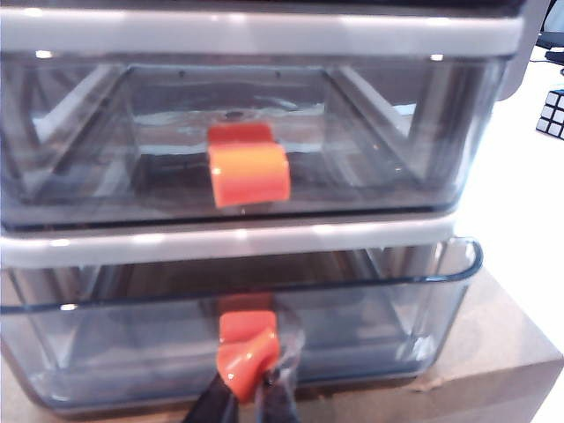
Looking at this photo, is the spot at x=368, y=15 or the spot at x=213, y=265 farther from where the picture was taken?
[A] the spot at x=213, y=265
[B] the spot at x=368, y=15
A
Okay, the spot at x=386, y=115 versus the lowest drawer seen at x=352, y=326: which one's closer to the camera?
[A] the spot at x=386, y=115
[B] the lowest drawer seen at x=352, y=326
A
Check if the spot at x=292, y=48 is closer to camera than the spot at x=90, y=275.
[A] Yes
[B] No
A
How far off is the spot at x=287, y=122 from whoever took this picture?
[A] 5.0 centimeters
[B] 21.7 centimeters
[C] 10.4 centimeters
C
Estimate the camera's range to the spot at x=478, y=79.
[A] 42.9 centimeters
[B] 10.5 centimeters
[C] 21.3 centimeters
B
